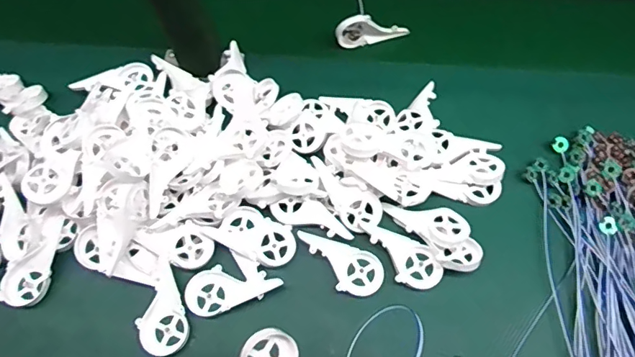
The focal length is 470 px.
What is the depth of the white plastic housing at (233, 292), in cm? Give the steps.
Edges: (192, 313), (281, 279)
Physical span ~ 9.5 cm
Apparent span = sqrt((281 - 192)**2 + (313 - 279)**2) = 95 px
Distance from the camera = focal length * physical span / apparent span = 470 * 9.5 / 95 = 47.0 cm
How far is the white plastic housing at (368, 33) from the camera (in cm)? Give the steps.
Edges: (339, 45), (407, 28)
Physical span ~ 9.1 cm
Apparent span = sqrt((407 - 339)**2 + (45 - 28)**2) = 70 px
Distance from the camera = focal length * physical span / apparent span = 470 * 9.1 / 70 = 61.1 cm
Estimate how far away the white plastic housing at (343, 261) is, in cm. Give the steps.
Edges: (298, 238), (381, 263)
Physical span ~ 8.8 cm
Apparent span = sqrt((381 - 298)**2 + (263 - 238)**2) = 87 px
Distance from the camera = focal length * physical span / apparent span = 470 * 8.8 / 87 = 47.5 cm
